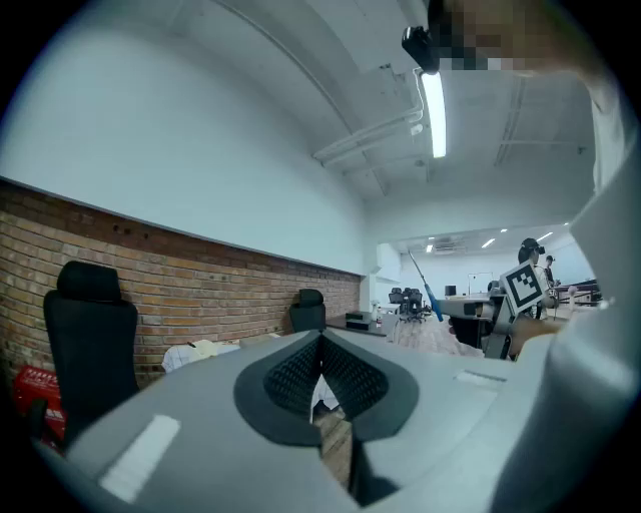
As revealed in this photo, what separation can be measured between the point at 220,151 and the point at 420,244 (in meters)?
7.010

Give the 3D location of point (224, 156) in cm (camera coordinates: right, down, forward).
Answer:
(-64.7, -67.9, 82.3)

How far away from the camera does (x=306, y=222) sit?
4.936 feet

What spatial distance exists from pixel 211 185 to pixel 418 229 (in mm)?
3041

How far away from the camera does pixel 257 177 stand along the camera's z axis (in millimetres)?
1049

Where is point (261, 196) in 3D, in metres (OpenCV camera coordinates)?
(-0.446, -0.457, 1.080)

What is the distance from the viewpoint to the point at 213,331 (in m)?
0.823

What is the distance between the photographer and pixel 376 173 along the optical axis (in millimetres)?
2376

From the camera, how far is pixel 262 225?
107.7 cm

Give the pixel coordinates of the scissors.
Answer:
(428, 290)

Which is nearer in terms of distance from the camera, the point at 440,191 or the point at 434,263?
the point at 440,191

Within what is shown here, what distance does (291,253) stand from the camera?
130.5 centimetres

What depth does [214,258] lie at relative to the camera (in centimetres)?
89.3

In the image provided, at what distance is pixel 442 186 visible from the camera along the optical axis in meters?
2.313

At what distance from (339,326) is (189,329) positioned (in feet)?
4.525

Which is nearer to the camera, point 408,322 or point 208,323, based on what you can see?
point 208,323

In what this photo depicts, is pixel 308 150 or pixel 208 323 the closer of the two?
pixel 208 323

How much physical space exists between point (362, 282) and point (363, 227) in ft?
3.538
